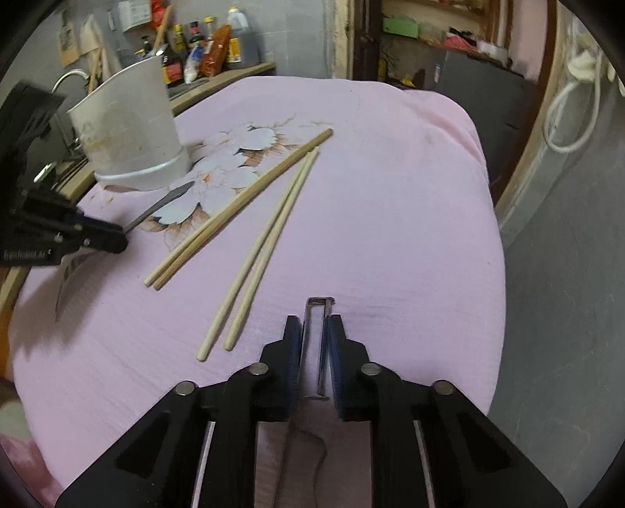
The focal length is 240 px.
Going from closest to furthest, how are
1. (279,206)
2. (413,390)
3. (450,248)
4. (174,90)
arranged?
(413,390) < (450,248) < (279,206) < (174,90)

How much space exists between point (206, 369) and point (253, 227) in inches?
3.88

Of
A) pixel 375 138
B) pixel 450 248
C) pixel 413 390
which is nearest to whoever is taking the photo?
pixel 413 390

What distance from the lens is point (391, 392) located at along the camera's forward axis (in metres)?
0.066

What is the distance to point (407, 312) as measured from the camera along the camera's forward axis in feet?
0.399

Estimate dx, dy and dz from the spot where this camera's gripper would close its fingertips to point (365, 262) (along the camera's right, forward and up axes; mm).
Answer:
(32, 13, 36)

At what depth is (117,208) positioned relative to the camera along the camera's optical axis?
0.192 meters

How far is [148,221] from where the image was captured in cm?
17.2

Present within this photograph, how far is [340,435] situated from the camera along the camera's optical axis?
89mm

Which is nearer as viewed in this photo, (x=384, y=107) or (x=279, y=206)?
(x=279, y=206)

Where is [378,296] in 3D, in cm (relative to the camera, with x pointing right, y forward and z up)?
(3.8, 12.8, -2.0)

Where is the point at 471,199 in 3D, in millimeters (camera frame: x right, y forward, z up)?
(139, 168, 53)

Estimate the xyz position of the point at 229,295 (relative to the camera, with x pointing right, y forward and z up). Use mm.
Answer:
(-46, 132, -20)

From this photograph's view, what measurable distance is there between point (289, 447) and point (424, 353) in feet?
0.268

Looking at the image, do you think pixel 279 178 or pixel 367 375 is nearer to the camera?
pixel 367 375

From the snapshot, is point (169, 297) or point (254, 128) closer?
point (169, 297)

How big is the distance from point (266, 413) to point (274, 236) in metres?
0.111

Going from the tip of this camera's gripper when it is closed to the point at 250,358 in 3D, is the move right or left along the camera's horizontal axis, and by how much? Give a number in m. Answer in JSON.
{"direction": "left", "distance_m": 0.031}

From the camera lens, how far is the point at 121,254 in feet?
0.506

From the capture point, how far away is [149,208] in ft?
0.603

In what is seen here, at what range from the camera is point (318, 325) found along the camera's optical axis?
0.122m

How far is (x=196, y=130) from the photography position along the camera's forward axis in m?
0.276

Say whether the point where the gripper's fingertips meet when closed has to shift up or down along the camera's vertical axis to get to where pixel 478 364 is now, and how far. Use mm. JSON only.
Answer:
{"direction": "down", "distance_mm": 21}

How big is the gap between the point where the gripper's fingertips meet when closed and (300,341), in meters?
0.023

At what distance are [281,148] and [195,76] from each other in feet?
2.275

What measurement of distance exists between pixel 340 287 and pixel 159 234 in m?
0.145

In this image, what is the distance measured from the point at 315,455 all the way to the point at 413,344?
0.245 feet
